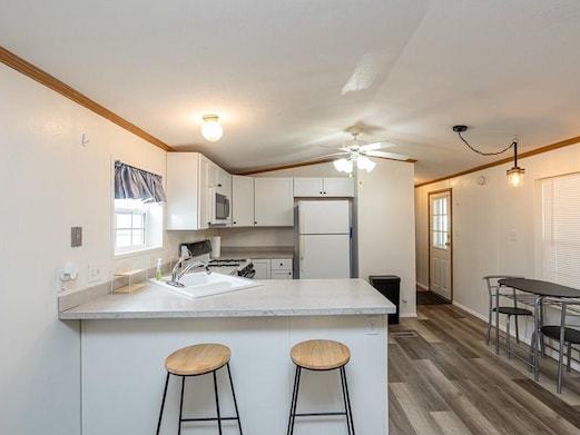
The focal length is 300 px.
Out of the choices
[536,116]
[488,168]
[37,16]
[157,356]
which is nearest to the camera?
[37,16]

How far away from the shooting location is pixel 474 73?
5.75 ft

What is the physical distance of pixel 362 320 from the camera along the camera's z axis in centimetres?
191

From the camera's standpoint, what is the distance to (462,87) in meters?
1.94

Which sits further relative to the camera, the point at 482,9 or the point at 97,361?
the point at 97,361

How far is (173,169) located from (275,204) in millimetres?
1837

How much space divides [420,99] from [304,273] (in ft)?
8.89

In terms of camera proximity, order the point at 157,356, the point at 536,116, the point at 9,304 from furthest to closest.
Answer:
the point at 536,116, the point at 157,356, the point at 9,304

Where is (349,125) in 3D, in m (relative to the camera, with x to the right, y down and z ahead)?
(0.60, -0.92, 2.98)

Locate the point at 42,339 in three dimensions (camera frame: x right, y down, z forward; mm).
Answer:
(-1269, 634, 1645)

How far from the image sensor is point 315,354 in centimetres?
166

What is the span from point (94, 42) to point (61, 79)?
492 mm

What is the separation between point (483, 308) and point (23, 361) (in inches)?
189

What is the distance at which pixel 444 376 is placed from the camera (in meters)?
2.70

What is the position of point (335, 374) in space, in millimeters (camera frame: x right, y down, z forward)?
(295, 997, 1885)

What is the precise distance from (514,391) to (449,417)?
2.57 feet

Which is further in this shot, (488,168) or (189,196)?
(488,168)

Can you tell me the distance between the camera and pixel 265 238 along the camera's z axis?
197 inches

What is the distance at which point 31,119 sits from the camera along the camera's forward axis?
1.58 meters

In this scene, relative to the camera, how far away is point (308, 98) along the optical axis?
7.23 feet

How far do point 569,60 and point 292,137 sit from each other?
2244 millimetres

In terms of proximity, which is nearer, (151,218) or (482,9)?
(482,9)

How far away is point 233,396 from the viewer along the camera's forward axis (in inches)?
74.0
